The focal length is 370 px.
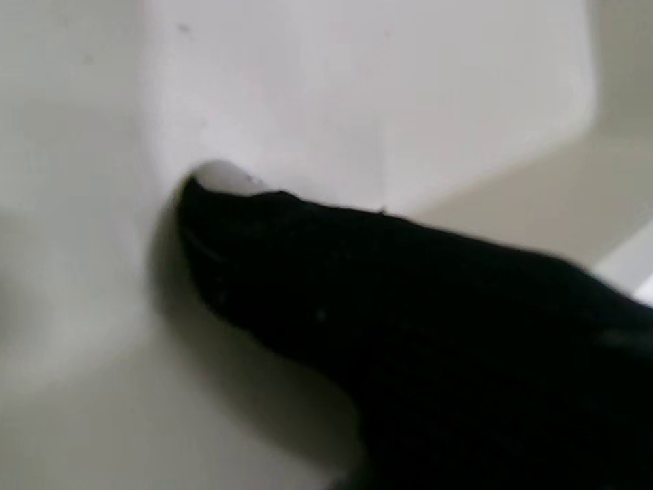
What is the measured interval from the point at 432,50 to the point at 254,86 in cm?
8.0

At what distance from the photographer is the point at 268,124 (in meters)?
0.13

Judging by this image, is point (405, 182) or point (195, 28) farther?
point (405, 182)

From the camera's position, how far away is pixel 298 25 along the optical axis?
127mm

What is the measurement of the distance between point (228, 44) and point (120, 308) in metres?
0.09

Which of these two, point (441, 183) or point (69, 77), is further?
point (441, 183)

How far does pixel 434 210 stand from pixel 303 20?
0.09 metres

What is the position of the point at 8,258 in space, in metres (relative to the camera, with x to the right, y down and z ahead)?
(-0.086, 0.004, 0.103)

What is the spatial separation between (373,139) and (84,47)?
9.7 centimetres

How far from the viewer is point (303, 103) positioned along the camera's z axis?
0.435ft

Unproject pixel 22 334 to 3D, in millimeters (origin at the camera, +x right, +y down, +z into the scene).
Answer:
(-84, 25, 105)

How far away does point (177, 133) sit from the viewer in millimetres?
119

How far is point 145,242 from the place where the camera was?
4.75 inches

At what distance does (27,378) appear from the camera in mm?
104

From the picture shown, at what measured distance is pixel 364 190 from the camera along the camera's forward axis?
5.88 inches

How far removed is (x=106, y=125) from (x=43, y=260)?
43 mm

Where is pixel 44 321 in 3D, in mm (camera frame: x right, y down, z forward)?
(-80, 22, 108)

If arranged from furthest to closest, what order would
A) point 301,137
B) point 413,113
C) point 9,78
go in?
point 413,113 > point 301,137 > point 9,78

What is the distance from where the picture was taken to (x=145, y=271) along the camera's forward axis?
0.399 ft

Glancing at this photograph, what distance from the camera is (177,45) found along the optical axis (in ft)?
0.38

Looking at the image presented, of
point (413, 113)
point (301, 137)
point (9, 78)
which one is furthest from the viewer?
point (413, 113)
